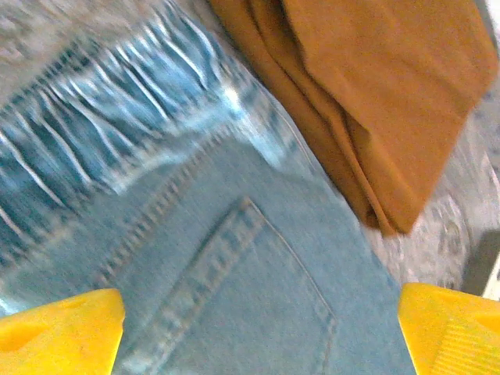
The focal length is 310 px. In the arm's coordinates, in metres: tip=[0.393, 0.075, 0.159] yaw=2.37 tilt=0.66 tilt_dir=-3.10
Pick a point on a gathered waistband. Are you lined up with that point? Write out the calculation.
Gathered waistband: pixel (78, 133)
Where the gripper would land, going straight down: (174, 247)
Gap right in the picture ≈ -0.053 m
Gap up in the picture ≈ 0.069 m
Picture right, in the arm's axes = (cos(yaw), sin(yaw)) = (cos(2.37), sin(2.37)) = (-0.717, 0.697)
Picture up, in the arm's axes = (-sin(yaw), cos(yaw)) = (-0.697, -0.717)
Move = gap right * picture right + gap up * picture up = -0.053 * (-0.717, 0.697) + 0.069 * (-0.697, -0.717) = (-0.010, -0.086) m
New position = tip + move = (0.393, 0.075) + (-0.010, -0.086) = (0.383, -0.011) m
Length of the move = sqrt((-0.010)^2 + (-0.086)^2) = 0.087 m
Lined up (within 0.02 m)? 0.087 >= 0.02, so no
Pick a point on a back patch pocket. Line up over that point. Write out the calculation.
Back patch pocket: pixel (250, 289)
Where the gripper would land, going straight down: (174, 247)
Gap right in the picture ≈ 0.053 m
Gap up in the picture ≈ -0.034 m
Picture right, in the arm's axes = (cos(yaw), sin(yaw)) = (cos(2.37), sin(2.37)) = (-0.717, 0.697)
Picture up, in the arm's axes = (-sin(yaw), cos(yaw)) = (-0.697, -0.717)
Move = gap right * picture right + gap up * picture up = 0.053 * (-0.717, 0.697) + (-0.034) * (-0.697, -0.717) = (-0.014, 0.061) m
New position = tip + move = (0.393, 0.075) + (-0.014, 0.061) = (0.379, 0.136) m
Length of the move = sqrt((-0.014)^2 + 0.061^2) = 0.063 m
Lined up before the move (within 0.02 m)? 0.063 >= 0.02, so no
